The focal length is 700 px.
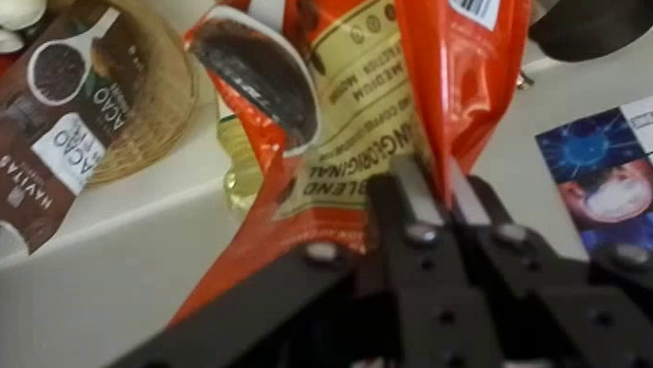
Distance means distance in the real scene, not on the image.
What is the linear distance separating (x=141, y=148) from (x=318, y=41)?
482 mm

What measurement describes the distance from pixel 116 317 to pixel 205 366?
0.54m

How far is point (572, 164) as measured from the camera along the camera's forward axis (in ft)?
1.74

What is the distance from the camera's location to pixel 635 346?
9.7 cm

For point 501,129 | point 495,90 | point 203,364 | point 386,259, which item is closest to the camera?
point 203,364

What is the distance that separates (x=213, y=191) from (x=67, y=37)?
19.0cm

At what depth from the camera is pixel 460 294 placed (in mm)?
106

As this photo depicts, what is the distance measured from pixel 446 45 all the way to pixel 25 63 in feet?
1.39

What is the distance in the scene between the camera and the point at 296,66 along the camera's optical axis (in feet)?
0.57

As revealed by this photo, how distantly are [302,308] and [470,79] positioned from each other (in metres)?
0.07

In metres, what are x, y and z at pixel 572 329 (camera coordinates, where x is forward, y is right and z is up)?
(0.099, 0.034, -0.020)

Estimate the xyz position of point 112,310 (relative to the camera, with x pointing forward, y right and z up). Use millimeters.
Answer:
(609, -186, -110)

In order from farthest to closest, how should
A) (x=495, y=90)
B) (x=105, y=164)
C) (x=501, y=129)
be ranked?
(x=105, y=164)
(x=501, y=129)
(x=495, y=90)

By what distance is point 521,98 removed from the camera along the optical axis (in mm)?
568

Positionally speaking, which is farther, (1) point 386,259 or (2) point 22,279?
(2) point 22,279

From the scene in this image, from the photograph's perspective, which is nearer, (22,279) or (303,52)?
(303,52)

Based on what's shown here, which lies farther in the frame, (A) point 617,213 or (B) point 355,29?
(A) point 617,213

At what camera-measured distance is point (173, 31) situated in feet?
1.91

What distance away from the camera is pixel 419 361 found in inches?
3.62

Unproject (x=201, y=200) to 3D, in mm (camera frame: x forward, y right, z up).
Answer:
(626, -113, -14)

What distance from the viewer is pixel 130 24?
0.55 metres

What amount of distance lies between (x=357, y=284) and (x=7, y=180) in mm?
461

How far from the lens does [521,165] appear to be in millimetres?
544
